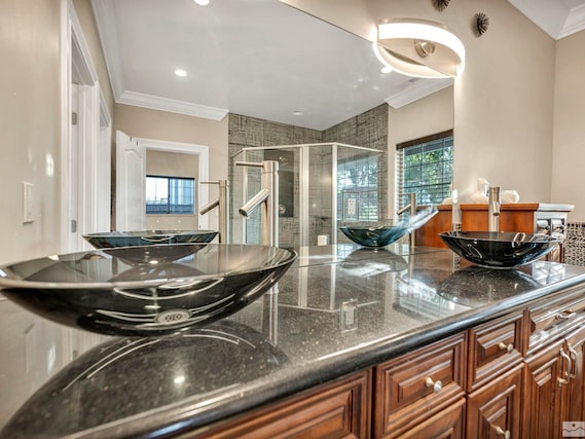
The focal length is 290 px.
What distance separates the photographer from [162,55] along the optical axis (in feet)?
3.67

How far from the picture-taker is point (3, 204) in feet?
2.24

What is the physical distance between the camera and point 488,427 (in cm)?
78

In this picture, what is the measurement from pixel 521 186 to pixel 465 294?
7.03ft

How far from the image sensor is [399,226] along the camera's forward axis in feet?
5.54

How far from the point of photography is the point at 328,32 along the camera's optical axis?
1.49 m

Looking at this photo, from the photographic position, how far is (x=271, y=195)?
1.06m

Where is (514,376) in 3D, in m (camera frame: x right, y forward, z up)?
(0.65, 0.84, -0.46)

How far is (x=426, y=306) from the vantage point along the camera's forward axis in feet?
2.34

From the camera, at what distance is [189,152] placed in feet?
3.72

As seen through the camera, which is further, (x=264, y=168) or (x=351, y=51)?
(x=351, y=51)

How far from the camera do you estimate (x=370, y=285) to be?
93 centimetres

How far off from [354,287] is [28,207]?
0.92 meters

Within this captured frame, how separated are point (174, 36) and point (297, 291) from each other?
3.49 ft

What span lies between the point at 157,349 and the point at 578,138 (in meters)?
3.38

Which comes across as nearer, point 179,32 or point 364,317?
point 364,317

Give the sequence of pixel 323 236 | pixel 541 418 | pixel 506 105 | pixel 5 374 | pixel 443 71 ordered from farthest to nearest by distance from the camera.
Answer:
pixel 506 105 → pixel 443 71 → pixel 323 236 → pixel 541 418 → pixel 5 374

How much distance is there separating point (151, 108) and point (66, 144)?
0.30 m

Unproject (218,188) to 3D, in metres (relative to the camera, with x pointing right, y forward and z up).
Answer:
(-0.30, 1.19, 0.13)

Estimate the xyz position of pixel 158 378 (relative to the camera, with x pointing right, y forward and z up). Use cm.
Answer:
(-19, 41, -22)

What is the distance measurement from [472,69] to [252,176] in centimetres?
193

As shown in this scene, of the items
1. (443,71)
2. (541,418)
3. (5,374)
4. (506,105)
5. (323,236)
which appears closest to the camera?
(5,374)

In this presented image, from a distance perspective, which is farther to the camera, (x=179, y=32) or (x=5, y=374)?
(x=179, y=32)
